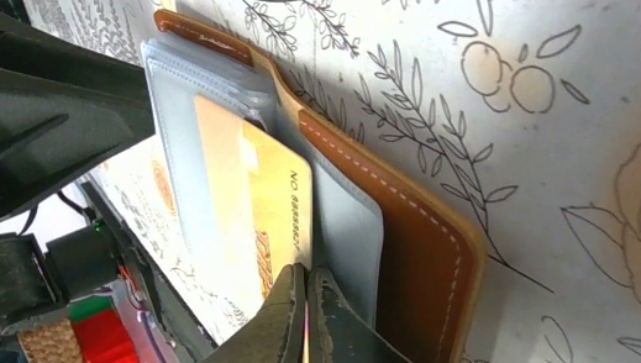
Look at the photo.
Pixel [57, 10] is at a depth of 0.387 metres.
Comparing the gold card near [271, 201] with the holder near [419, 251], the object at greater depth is the gold card.
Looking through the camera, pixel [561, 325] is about 0.101 metres away.
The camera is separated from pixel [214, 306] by 0.323 metres.
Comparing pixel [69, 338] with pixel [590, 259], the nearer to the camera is pixel [590, 259].
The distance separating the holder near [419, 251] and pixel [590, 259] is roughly 0.034 metres.
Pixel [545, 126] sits 0.089 metres from the camera.
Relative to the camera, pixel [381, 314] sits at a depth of 0.133 metres.
